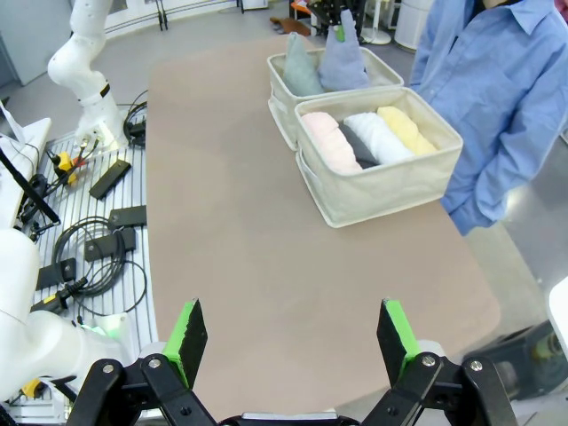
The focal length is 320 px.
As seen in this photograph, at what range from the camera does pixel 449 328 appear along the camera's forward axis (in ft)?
1.587

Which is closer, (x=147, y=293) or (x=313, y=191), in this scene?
(x=313, y=191)

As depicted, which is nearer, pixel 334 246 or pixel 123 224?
pixel 334 246

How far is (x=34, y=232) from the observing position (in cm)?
70.8

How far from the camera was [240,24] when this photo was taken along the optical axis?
10.819 ft

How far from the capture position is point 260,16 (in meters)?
3.429

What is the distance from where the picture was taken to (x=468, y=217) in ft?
2.512

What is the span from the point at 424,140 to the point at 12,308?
0.775m

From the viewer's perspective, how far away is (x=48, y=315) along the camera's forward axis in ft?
1.330

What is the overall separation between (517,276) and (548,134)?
1356mm

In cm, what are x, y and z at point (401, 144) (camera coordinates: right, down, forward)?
(23.7, -15.6, 61.6)

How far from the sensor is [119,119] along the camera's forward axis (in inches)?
38.89

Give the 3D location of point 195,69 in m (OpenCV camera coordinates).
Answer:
(-0.301, -0.510, 0.981)

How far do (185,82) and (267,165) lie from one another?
0.486 metres

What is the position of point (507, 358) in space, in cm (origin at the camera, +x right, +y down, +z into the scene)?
(85.5, 53.1, 95.1)

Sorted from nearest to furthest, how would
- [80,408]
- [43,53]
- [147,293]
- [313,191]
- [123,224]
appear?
[80,408] → [313,191] → [147,293] → [123,224] → [43,53]

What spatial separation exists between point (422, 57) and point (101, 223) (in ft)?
3.335

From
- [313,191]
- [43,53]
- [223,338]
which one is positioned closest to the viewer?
[223,338]

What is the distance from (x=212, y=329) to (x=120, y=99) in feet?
8.880

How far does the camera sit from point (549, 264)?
59.30 inches

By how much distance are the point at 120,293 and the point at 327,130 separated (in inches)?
23.40

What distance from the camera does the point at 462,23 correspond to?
1.835 feet

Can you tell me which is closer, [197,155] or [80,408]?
[80,408]
